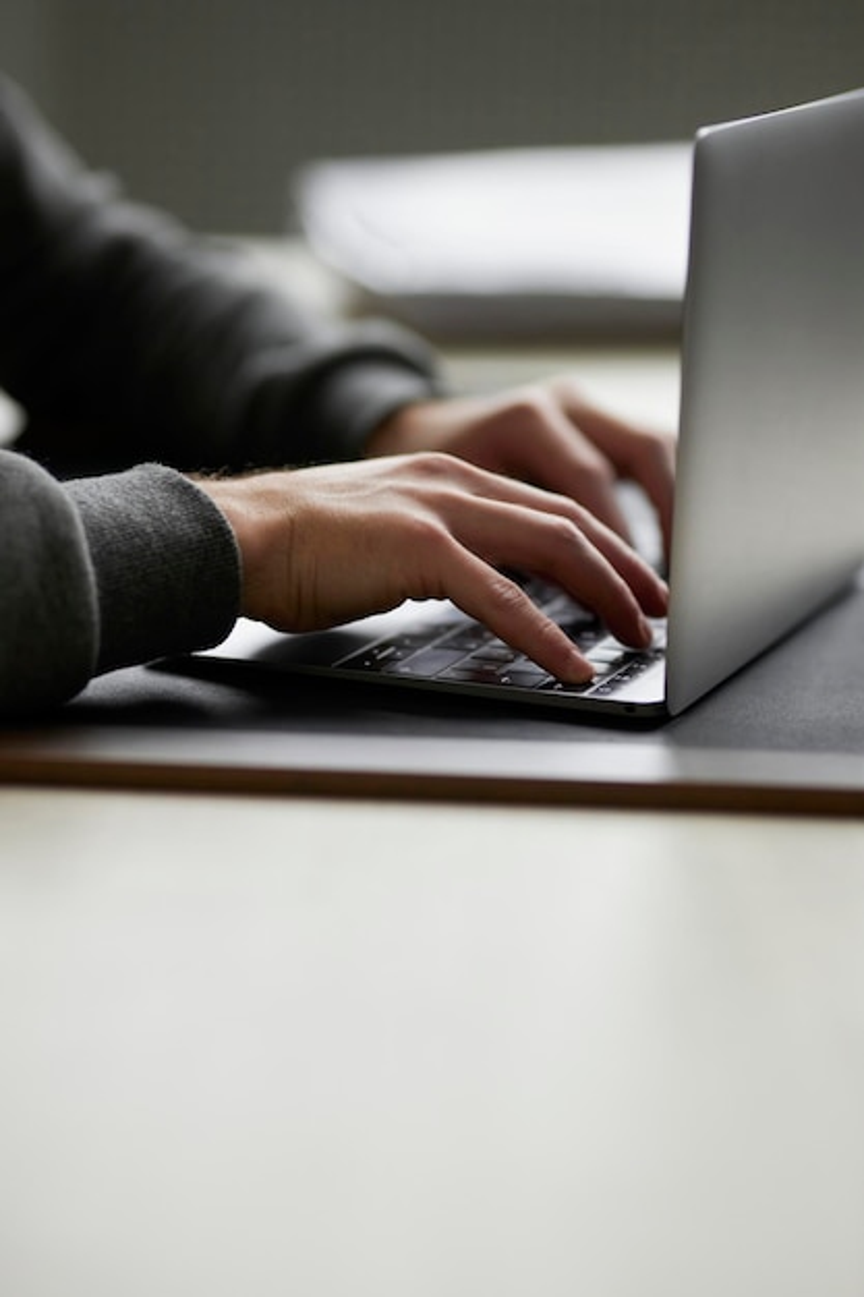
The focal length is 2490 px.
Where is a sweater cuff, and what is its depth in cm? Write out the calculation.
Pixel: (158, 564)
Edge pixels: (133, 469), (179, 651)
Apparent size = √((179 - 133)² + (651 - 469)²) = 188 px
True size ≈ 6.6 cm
Depth = focal length × true size / apparent size = 2490 × 6.6 / 188 = 87.4 cm
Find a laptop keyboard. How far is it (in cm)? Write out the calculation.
Pixel: (506, 664)
Edge pixels: (336, 664), (664, 647)
Apparent size = √((664 - 336)² + (664 - 647)²) = 328 px
True size ≈ 12.1 cm
Depth = focal length × true size / apparent size = 2490 × 12.1 / 328 = 91.9 cm
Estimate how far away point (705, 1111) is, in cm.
66.5
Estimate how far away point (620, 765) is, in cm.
81.6
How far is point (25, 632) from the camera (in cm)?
82.9
